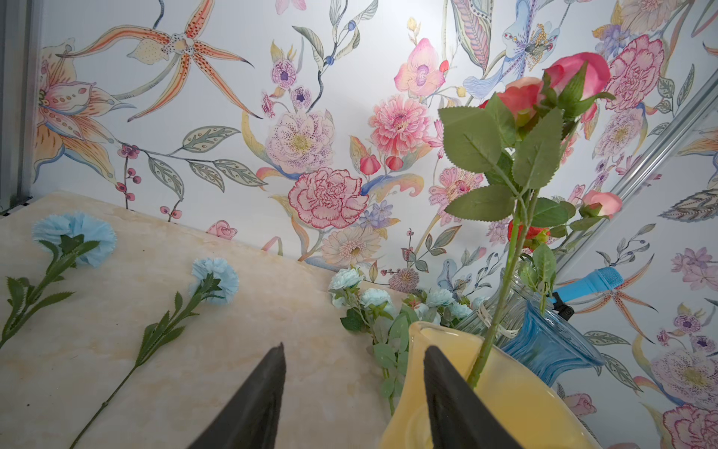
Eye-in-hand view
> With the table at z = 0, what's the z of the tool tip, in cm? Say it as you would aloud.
Twenty-four centimetres
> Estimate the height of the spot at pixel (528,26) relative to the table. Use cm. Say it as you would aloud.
Fifty-eight centimetres
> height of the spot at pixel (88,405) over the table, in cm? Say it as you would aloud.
Zero centimetres
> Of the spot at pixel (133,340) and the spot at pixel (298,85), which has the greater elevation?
The spot at pixel (298,85)
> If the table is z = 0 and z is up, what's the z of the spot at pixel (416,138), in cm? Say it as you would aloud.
Thirty-two centimetres
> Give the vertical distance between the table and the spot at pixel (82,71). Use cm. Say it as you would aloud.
Eighteen centimetres
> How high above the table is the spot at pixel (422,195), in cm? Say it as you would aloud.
Twenty-three centimetres
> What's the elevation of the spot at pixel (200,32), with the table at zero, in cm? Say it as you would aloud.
Twenty-nine centimetres
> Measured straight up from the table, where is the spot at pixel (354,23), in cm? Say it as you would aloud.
Forty-one centimetres
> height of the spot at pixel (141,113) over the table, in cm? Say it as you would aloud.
Sixteen centimetres
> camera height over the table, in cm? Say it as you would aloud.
Thirty-one centimetres
